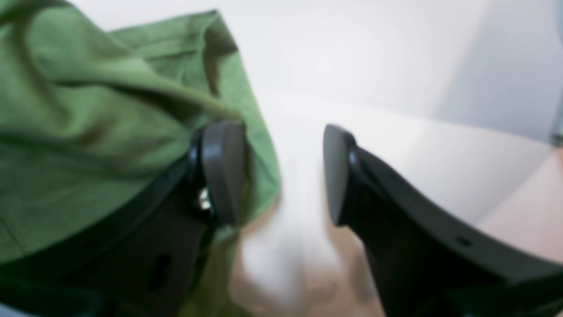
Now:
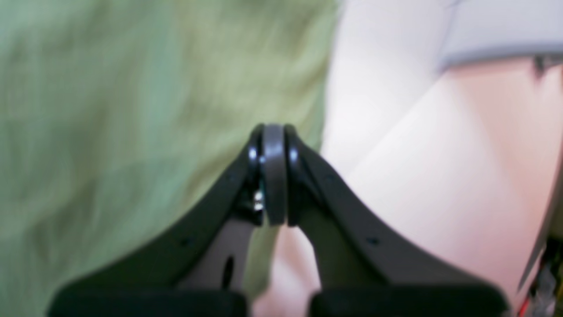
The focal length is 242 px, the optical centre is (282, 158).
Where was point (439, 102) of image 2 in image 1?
[553, 182]
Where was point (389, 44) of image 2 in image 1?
[503, 118]
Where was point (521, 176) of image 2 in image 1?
out of view
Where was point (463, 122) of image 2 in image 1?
out of view
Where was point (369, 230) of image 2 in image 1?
on the gripper
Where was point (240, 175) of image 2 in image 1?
on the gripper
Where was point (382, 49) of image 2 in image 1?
[493, 125]
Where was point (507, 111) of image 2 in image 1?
out of view
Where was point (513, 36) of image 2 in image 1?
out of view
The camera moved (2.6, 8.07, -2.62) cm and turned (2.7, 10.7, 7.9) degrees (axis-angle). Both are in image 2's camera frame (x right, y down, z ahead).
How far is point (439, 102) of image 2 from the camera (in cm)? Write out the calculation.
Same point in image 1: (553, 182)
Lens distortion: too large to triangulate
Estimated depth ≈ 33.9 cm
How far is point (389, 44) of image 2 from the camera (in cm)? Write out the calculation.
Same point in image 1: (503, 118)
Lens distortion: small
Without the rotation = (503, 118) rotated by (-2.7, -10.7, -7.9) degrees = (425, 111)
Shift in y = 111 − 44 = 67 px
Pixels from centre = 111 − 158 = -47 px
Depth = (focal length × move down − pixels from centre × move ahead) / shift = (242 × 8.07 − (-47) × (-2.62)) / 67 = (1952.94 − 123.14) / 67 = 1829.8 / 67 = 27.3 cm
